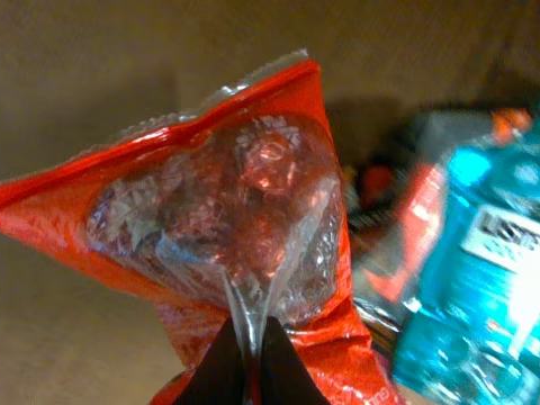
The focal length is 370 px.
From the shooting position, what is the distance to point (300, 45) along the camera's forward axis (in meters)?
0.208

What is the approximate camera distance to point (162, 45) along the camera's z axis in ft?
0.676

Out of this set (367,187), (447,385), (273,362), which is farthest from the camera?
(367,187)

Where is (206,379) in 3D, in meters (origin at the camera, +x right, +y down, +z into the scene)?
(-0.011, 0.030, 0.061)

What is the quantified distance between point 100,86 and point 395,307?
0.659ft

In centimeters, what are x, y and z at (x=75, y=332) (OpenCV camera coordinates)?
(-11.2, 7.5, 20.3)

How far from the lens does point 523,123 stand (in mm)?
191

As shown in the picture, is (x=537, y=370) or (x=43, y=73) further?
(x=43, y=73)

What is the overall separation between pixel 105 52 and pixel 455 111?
7.95 inches

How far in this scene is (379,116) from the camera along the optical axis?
20.8 centimetres

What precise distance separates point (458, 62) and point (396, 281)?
0.422 feet

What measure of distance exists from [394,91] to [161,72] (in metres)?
0.133

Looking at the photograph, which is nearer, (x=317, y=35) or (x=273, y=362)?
(x=273, y=362)

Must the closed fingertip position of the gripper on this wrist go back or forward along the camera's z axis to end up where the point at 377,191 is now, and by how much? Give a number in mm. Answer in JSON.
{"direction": "forward", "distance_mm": 104}

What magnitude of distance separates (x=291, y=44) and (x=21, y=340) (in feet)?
0.757

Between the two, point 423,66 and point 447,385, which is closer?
point 447,385

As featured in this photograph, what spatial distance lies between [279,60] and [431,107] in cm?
8.9

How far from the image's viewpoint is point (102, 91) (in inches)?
8.07

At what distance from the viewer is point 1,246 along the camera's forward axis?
203 millimetres

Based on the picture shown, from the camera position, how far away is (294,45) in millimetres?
208

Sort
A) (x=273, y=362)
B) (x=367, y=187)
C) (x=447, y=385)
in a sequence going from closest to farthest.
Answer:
(x=273, y=362) < (x=447, y=385) < (x=367, y=187)

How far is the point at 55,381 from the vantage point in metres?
0.203

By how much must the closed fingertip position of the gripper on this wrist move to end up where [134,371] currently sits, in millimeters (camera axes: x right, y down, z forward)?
(-72, 62, 109)

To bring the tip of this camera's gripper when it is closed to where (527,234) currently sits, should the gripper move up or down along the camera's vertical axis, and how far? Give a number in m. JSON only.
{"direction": "up", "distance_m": 0.020}

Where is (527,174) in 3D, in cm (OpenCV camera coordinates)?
(11.7, -1.3, 17.2)

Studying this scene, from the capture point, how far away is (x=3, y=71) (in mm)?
204

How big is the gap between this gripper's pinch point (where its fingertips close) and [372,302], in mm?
106
